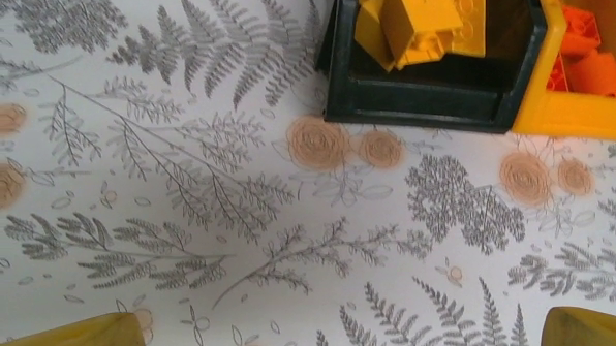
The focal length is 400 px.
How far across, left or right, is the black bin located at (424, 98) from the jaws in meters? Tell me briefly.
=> For the black bin located at (424, 98): 0.050 m right.
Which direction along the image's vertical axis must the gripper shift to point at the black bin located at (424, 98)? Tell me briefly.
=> Shift up.
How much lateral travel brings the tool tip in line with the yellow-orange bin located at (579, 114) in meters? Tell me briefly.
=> For the yellow-orange bin located at (579, 114): 0.155 m right.
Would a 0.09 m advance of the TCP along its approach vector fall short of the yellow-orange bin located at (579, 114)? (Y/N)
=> Y.
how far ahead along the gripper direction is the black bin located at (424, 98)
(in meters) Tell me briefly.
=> Looks like 0.164 m.
